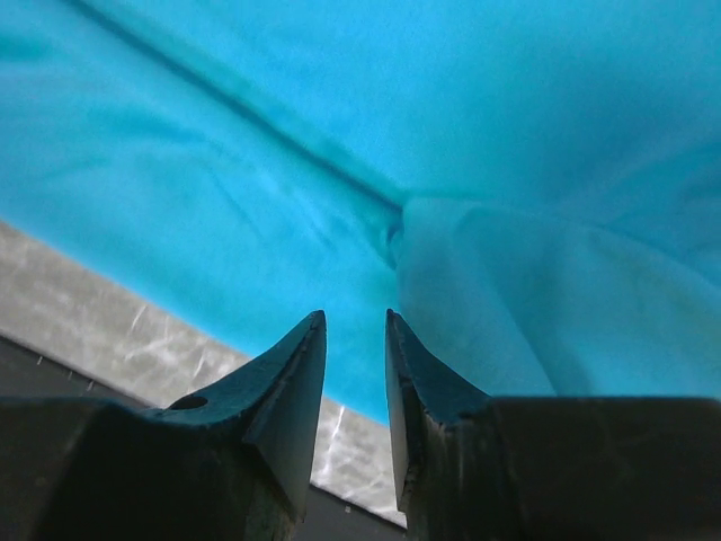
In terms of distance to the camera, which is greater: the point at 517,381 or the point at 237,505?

the point at 517,381

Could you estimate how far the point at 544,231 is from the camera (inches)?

6.6 inches

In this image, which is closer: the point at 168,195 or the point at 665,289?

the point at 665,289

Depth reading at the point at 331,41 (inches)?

5.8 inches

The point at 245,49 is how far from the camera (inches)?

6.1 inches

